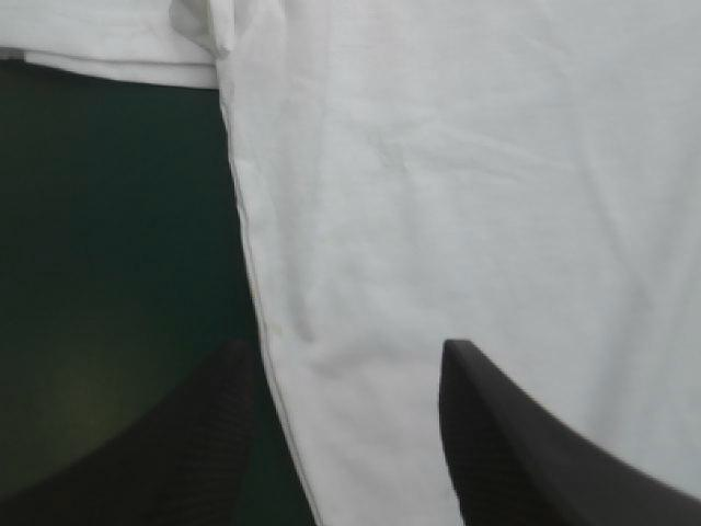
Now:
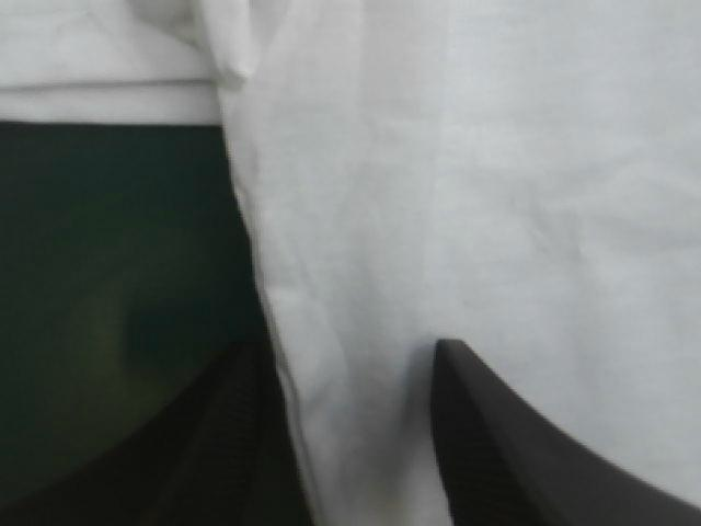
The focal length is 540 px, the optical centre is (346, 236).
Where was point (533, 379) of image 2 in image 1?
[380, 236]
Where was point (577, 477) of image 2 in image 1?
on the gripper
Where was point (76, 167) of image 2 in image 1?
[133, 105]
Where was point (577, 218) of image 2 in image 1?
[403, 149]
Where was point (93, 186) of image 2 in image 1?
[141, 116]
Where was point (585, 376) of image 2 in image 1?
[408, 235]
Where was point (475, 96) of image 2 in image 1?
[350, 83]
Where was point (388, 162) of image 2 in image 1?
[303, 114]
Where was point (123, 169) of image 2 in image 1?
[159, 108]
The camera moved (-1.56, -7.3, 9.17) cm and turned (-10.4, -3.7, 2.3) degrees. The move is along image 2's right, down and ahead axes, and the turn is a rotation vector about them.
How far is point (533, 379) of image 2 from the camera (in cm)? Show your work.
Match in image 1: (380, 236)
Lens distortion: small
With the camera's turn undone = (380, 236) rotated by (10.4, 3.7, -2.3) degrees = (414, 134)
Parallax in y = 134 - 379 = -245 px
Pixels from centre = 134 - 236 = -102 px
Depth = (focal length * move down - pixels from centre * move ahead) / parallax = (540 * (-7.3) - (-102) * 9.17) / (-245) = (-3942 - (-935.34)) / (-245) = -3006.66 / (-245) = 12.3 cm
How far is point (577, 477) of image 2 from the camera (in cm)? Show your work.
Match in image 1: it moves with the camera, so can't triangulate
Depth by eye ~ 6.9 cm
